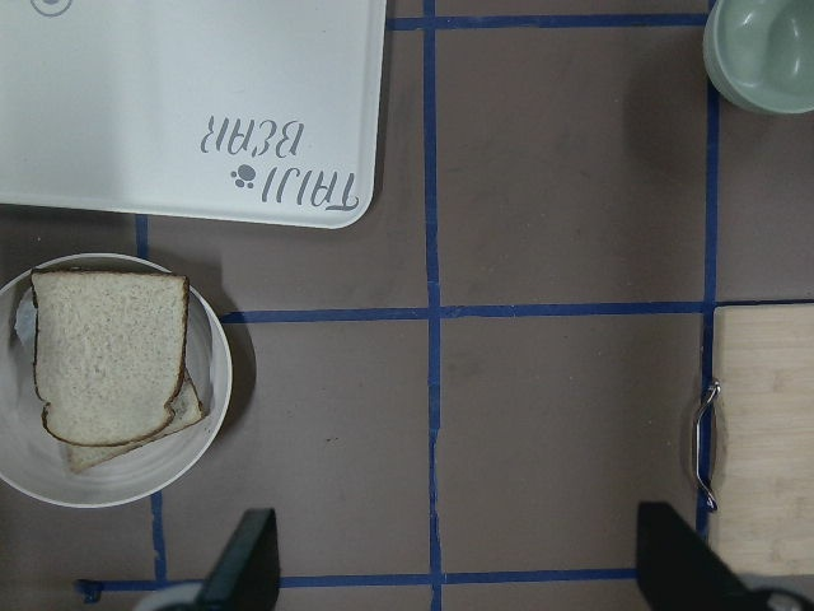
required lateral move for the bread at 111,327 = left
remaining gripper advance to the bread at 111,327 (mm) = 302
